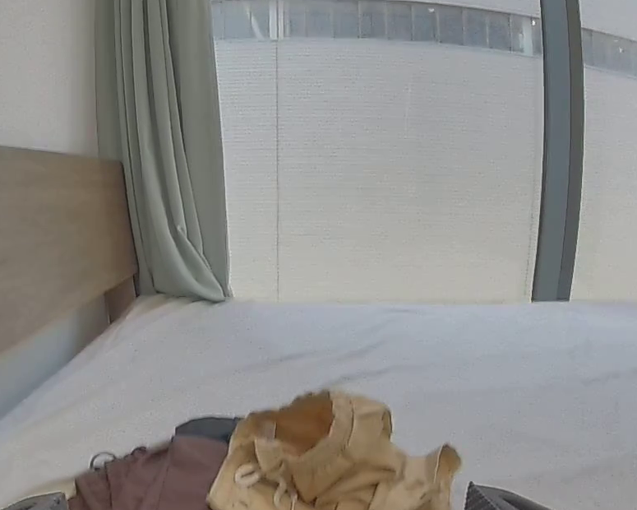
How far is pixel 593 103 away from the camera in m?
1.535

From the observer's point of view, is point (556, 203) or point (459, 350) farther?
point (556, 203)

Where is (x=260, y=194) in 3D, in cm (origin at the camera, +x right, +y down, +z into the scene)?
(-20.5, -22.0, 152.4)

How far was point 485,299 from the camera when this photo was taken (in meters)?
1.725

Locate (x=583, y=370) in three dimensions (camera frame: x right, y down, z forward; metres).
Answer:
(0.642, 0.263, 0.923)

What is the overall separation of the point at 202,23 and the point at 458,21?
96.2 centimetres

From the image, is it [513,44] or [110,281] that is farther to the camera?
[513,44]

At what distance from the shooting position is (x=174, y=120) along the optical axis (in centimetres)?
127.7

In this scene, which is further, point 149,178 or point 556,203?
point 556,203

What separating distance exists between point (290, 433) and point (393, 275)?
44.83 inches

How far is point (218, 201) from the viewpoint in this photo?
1.381m

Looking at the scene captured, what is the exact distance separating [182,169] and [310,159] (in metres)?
0.464

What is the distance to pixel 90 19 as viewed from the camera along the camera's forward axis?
114.6 centimetres

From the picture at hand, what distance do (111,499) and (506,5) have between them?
6.546 ft

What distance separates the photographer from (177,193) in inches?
51.16

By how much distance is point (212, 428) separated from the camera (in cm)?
56.7

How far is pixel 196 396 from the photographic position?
2.400ft

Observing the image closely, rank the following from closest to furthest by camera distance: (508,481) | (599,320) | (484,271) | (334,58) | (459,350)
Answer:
(508,481)
(459,350)
(599,320)
(334,58)
(484,271)

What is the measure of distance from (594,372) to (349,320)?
2.218 feet

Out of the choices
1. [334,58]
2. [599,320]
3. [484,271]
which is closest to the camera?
[599,320]

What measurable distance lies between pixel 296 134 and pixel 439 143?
54.2 cm

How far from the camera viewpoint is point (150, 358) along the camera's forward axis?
0.885 metres

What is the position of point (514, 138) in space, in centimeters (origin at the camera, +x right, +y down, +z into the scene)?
(78.9, -46.6, 163.0)
